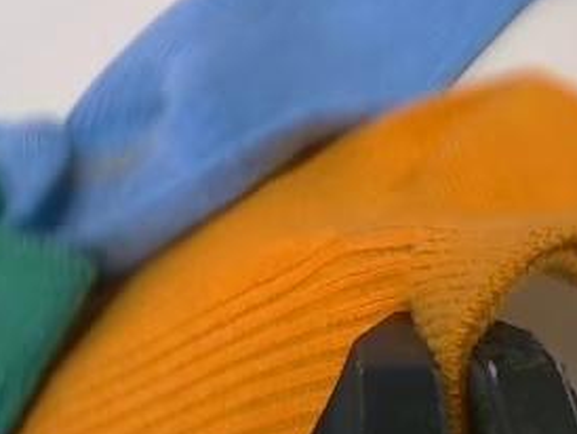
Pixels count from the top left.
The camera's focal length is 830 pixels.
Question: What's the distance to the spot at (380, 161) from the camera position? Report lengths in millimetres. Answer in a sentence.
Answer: The spot at (380, 161) sits about 151 millimeters away.

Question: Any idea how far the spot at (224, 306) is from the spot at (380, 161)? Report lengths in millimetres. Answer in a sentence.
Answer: They're about 45 millimeters apart.

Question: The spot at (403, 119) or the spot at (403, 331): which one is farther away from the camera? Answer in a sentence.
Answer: That's the spot at (403, 119).

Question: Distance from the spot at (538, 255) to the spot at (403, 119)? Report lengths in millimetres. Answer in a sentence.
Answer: It's about 73 millimeters.

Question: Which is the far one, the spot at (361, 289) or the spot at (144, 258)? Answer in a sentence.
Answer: The spot at (144, 258) is farther.

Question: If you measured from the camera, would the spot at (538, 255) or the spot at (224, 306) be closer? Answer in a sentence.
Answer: The spot at (538, 255) is in front.

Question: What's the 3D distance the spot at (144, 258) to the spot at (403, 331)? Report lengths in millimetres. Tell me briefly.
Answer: Looks like 85 millimeters.

